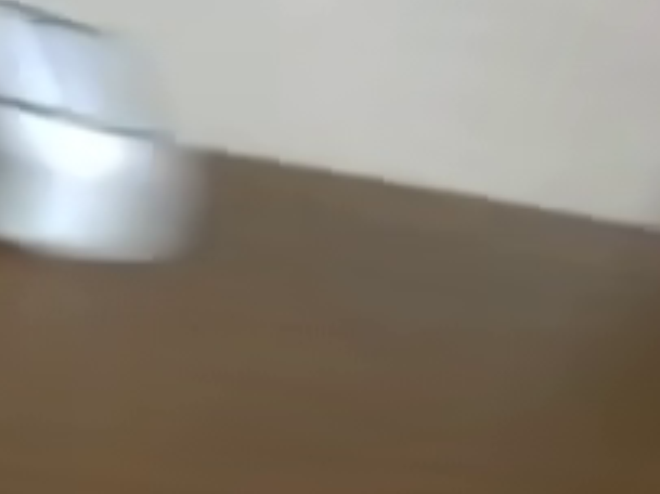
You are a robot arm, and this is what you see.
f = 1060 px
Operator: What's the depth of pixel column 365, row 359 in this frame? A rough figure will do. Answer in a sentence.
Robot: That's 56 cm.
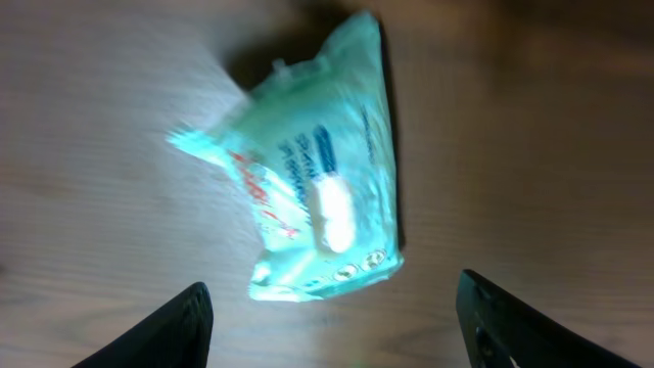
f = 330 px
Operator: What's the depth of pixel column 104, row 122 in this frame? A rough figure will do. Answer in a sentence.
Robot: That's 14 cm.
